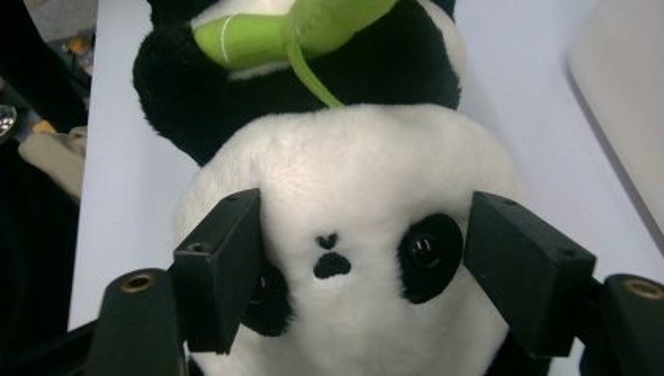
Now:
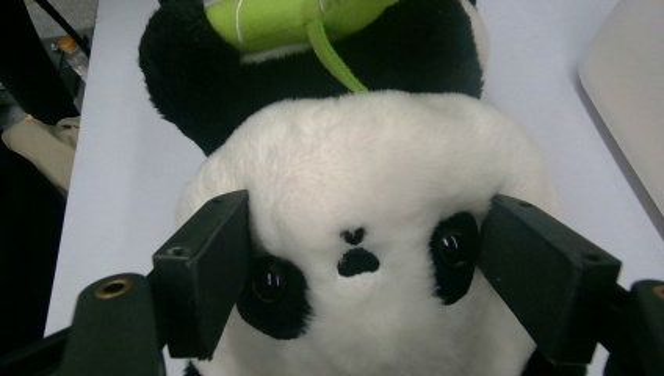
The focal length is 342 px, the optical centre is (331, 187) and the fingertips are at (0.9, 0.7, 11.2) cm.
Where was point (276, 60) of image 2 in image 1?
[261, 76]
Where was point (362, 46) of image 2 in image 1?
[339, 62]
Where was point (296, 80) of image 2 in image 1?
[280, 95]
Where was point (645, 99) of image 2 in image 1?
[631, 95]
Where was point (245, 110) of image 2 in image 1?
[233, 124]
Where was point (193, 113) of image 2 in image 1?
[185, 129]
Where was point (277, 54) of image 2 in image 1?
[262, 71]
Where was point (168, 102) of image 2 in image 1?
[162, 120]
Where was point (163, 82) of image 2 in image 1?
[157, 102]
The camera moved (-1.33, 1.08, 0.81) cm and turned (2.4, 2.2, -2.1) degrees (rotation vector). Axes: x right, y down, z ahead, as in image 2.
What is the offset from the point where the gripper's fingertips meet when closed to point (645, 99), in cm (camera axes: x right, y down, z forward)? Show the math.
Match in image 1: (631, 95)
Lens distortion: small
Corrected for the turn = (631, 95) rotated by (-2.4, -2.2, 2.1) degrees = (609, 123)
Shift in x = 609 - 645 = -36 px
Pixels from centre = 609 - 331 = 278 px
Depth = (focal length · move right - pixels from centre · move ahead) / shift = (342 · (-1.33) - 278 · 0.81) / (-36) = (-454.86 - 225.18) / (-36) = -680.04 / (-36) = 18.9 cm
Right of the camera ≈ 17.5 cm
Down from the camera ≈ -4.9 cm
From the fingertips = (right, down, depth) - fingertips = (17.5, -4.9, 18.9) - (0.9, 0.7, 11.2) = (16.6, -5.6, 7.7) cm
Would the fingertips close on that exact spot? no
